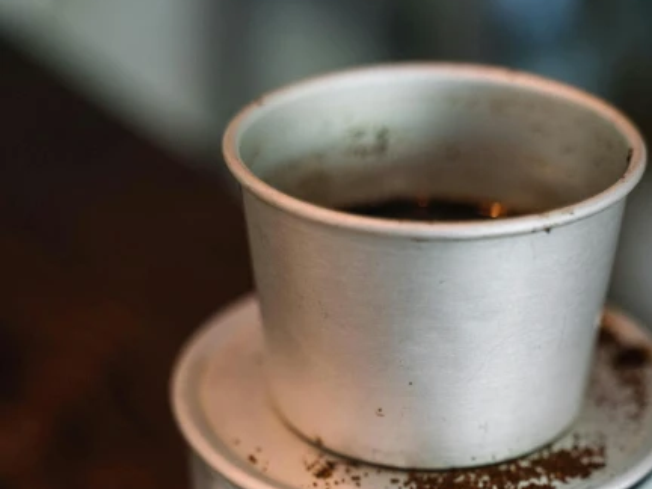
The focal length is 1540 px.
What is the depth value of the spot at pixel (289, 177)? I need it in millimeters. Approx. 264mm
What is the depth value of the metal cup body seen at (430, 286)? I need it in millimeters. Approx. 230mm
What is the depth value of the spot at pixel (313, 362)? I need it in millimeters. Approx. 247mm
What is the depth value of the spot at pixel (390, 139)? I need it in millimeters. Approx. 270mm
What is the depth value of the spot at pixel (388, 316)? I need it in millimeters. Approx. 235mm
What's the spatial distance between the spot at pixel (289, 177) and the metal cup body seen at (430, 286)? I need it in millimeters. Approx. 47mm
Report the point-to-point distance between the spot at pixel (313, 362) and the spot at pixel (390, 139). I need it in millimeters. Approx. 48mm
